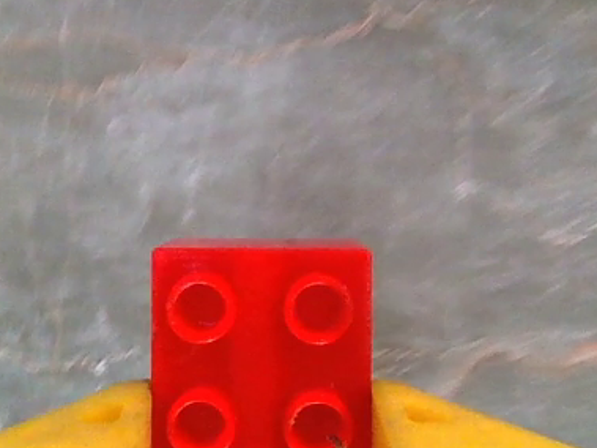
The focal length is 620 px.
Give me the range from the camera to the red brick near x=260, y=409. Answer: Looking through the camera, the red brick near x=260, y=409 is about 8.6 centimeters away.
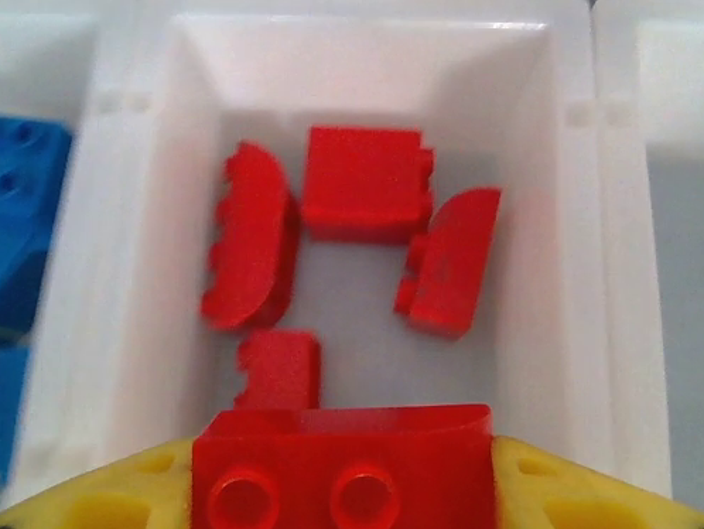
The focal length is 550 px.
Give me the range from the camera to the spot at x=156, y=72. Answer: Looking through the camera, the spot at x=156, y=72 is about 14.3 centimeters away.
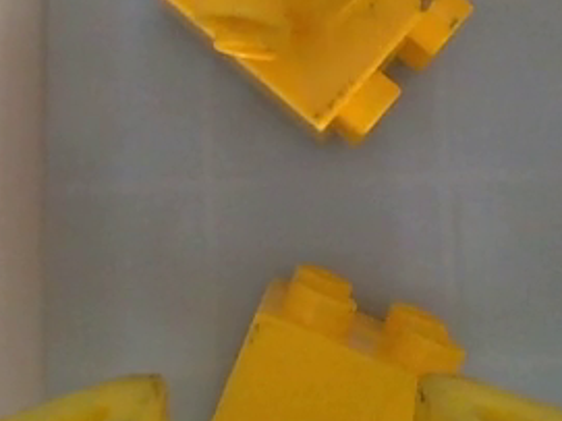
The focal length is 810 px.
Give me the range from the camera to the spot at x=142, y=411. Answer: Looking through the camera, the spot at x=142, y=411 is about 8.3 centimeters away.
